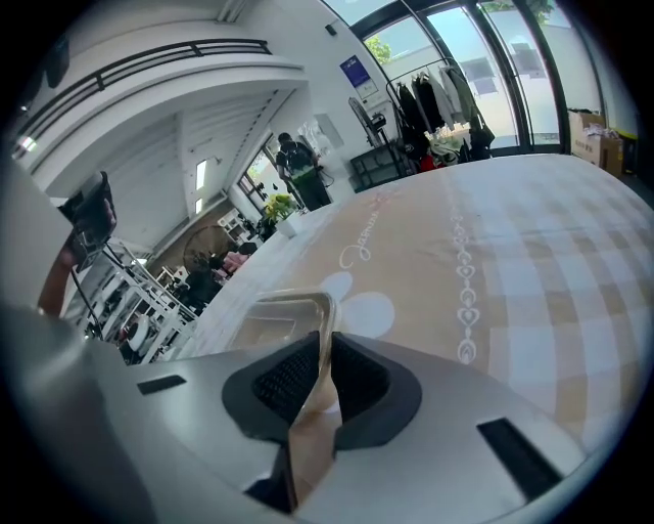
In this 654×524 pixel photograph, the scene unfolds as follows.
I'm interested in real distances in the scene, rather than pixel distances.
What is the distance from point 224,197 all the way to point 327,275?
21.482 feet

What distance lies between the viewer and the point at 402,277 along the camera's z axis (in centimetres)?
18.5

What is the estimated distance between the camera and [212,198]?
471.7 cm

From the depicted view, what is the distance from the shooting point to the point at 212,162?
3.012 metres

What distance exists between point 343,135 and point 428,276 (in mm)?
3162

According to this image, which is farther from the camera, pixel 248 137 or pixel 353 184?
pixel 248 137

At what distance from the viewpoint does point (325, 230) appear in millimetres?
442

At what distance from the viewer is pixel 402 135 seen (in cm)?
181.6

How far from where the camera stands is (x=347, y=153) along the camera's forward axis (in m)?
2.541

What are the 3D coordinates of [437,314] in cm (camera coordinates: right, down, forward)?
(11.0, 5.4, 12.8)

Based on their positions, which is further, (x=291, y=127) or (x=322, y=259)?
(x=291, y=127)

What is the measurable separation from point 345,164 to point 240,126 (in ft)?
8.534

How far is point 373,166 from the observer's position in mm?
2400

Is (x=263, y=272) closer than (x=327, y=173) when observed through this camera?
Yes

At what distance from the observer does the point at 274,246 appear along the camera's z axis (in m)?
0.628

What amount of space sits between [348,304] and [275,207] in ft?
1.422

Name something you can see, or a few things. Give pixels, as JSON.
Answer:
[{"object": "box", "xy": [269, 314]}]

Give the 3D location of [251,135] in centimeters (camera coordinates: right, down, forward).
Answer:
(-194.4, -324.8, 317.4)
